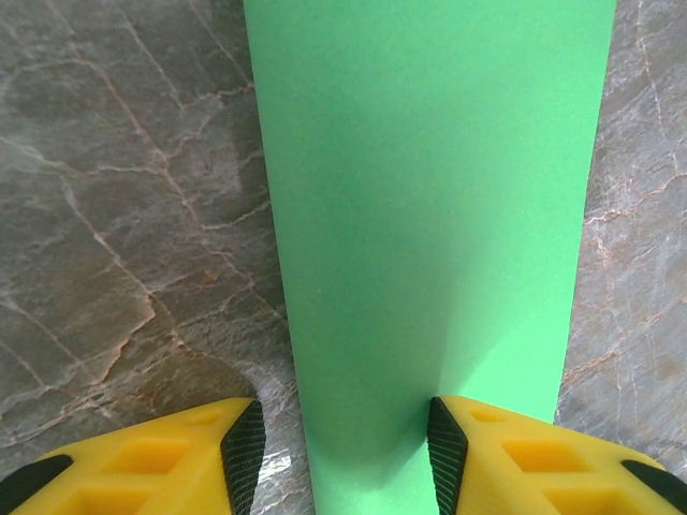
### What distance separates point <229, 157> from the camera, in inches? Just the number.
2.8

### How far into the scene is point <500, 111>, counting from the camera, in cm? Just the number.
8.5

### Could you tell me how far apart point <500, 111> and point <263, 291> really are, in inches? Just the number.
2.4

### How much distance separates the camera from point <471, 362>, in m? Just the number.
0.105

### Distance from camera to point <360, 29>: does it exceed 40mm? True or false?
True

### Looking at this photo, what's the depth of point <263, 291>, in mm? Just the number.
83

